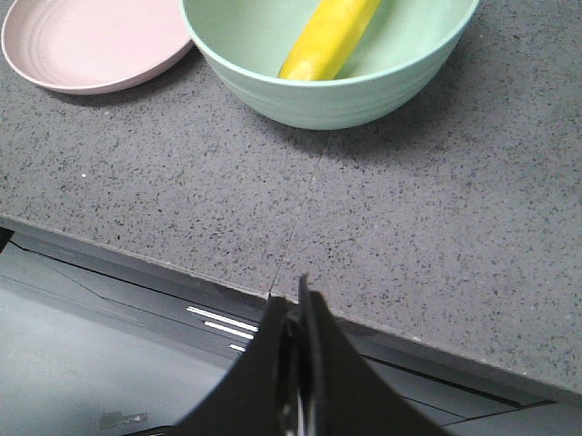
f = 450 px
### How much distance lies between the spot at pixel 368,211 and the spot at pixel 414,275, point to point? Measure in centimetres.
5cm

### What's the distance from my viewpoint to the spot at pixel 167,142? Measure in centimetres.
36cm

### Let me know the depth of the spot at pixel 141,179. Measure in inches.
14in

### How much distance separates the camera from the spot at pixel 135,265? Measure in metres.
0.33m

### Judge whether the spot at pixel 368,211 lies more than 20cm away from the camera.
yes

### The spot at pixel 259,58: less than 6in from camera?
no

